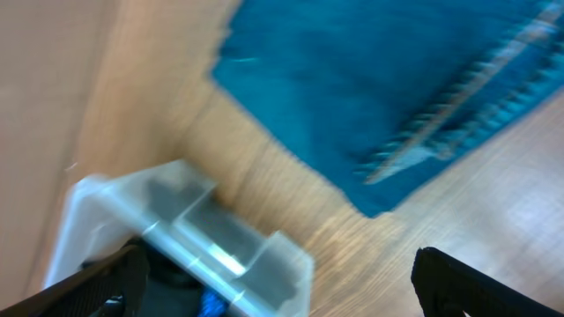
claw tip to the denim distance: 7.6 inches.
